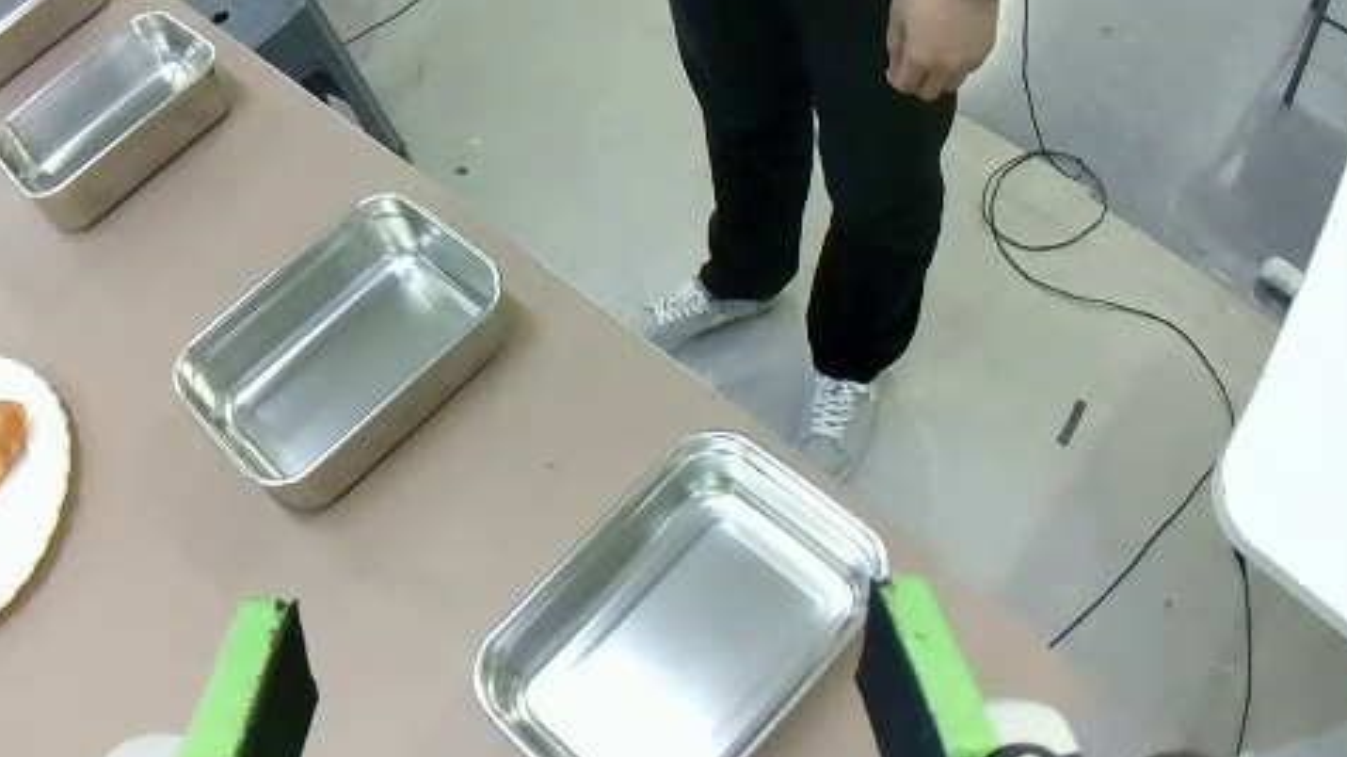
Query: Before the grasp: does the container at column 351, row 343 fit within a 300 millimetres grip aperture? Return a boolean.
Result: True
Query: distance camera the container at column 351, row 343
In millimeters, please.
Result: 636
